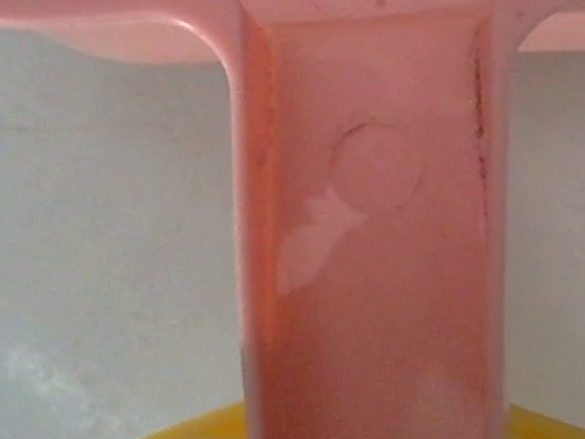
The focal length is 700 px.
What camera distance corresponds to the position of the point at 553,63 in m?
0.12

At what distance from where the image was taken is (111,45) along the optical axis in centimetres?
8.6

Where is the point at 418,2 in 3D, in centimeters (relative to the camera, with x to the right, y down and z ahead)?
(1.9, -3.3, 10.5)

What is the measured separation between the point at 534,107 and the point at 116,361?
0.308 feet

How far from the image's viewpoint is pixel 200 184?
0.14 meters

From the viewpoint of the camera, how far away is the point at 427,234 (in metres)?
0.07

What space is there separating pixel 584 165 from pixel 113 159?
9.0cm

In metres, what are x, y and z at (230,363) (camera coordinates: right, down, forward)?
(-0.011, 0.027, 0.138)

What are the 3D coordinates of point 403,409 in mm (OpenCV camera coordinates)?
(11, 19, 69)

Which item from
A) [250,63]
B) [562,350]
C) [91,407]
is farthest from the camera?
[91,407]

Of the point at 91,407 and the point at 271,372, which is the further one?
the point at 91,407

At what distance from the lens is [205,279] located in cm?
13.9

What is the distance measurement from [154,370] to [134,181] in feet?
0.12

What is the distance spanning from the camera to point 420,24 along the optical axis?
0.07 metres

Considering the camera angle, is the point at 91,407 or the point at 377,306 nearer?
the point at 377,306

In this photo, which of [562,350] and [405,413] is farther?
[562,350]

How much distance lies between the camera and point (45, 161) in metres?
0.15

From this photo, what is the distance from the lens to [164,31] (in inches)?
2.82

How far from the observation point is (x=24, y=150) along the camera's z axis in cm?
14.7

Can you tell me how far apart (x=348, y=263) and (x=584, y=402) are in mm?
76

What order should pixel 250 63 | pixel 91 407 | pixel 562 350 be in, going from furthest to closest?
1. pixel 91 407
2. pixel 562 350
3. pixel 250 63
